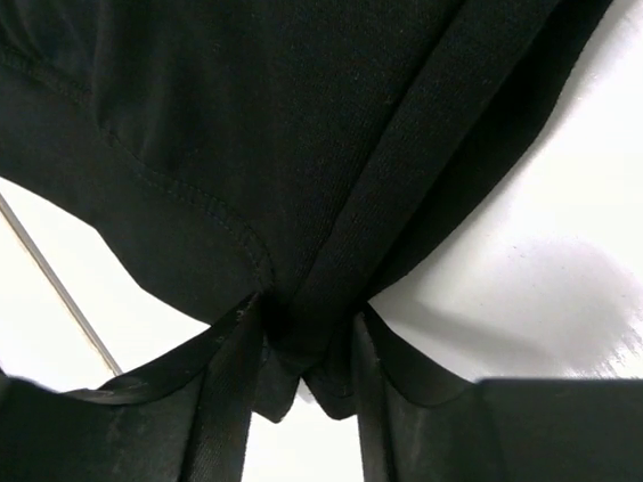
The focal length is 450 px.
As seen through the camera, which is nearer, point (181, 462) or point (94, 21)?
point (181, 462)

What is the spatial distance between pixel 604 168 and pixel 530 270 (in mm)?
29

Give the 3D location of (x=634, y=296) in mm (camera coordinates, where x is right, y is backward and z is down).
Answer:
(67, -94, 12)

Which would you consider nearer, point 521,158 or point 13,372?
point 521,158

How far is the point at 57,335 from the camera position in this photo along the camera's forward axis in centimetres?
41.5

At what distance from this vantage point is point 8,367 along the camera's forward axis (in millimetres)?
747

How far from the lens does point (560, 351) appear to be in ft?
0.359

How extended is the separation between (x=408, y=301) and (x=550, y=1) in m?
0.084

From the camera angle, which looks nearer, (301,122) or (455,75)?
(455,75)

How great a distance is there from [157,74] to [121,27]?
0.061ft

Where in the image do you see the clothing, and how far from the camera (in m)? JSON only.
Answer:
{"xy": [291, 112], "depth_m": 0.117}

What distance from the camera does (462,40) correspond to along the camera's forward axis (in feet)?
0.289

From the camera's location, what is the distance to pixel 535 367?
11.5cm

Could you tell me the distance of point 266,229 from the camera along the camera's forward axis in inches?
5.81

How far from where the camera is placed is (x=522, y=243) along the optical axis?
10.5 cm

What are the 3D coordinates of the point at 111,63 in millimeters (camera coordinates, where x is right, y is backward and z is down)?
(-75, -159, -63)

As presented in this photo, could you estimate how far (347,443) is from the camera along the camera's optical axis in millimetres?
186

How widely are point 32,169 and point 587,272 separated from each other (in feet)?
0.788
